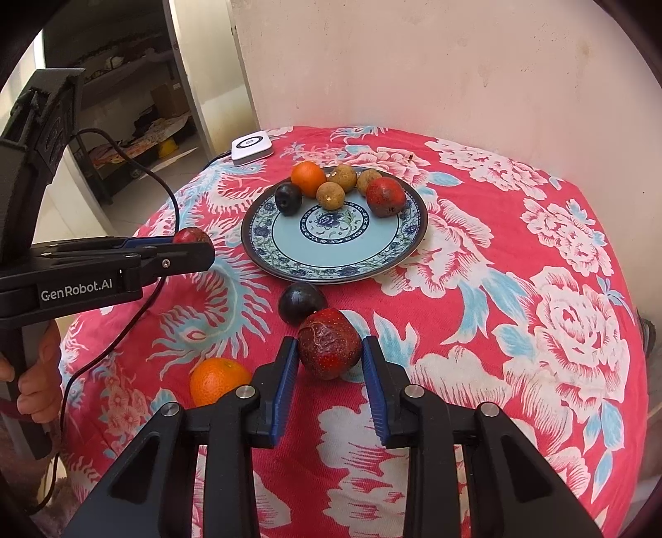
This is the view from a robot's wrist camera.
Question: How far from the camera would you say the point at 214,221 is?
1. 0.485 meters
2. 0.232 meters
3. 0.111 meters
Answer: 2

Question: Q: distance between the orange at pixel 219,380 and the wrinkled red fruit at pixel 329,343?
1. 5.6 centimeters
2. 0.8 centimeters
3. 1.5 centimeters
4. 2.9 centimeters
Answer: 1

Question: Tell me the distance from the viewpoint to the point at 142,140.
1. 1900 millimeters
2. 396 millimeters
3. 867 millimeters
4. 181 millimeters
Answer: 1

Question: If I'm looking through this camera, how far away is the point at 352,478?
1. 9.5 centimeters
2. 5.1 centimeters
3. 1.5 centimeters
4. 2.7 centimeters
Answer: 1

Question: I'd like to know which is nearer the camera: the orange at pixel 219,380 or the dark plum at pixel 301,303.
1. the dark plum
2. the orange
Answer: 2

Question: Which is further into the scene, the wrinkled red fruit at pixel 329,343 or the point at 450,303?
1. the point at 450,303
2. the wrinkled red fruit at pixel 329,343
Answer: 1

